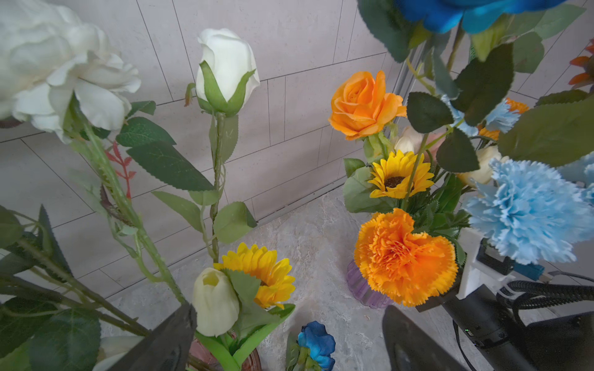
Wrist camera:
Prompt: To line the gripper up with the vase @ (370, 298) along the image's horizontal axis, should it move left or right?
Response: Right.

Prompt: From the blue rose @ (314, 338), in which camera directions and by how much does the vase @ (370, 298) lie? Left/right, up/down, forward/back please.
Response: Right: 0.117m / up: 0.032m / forward: 0.064m.

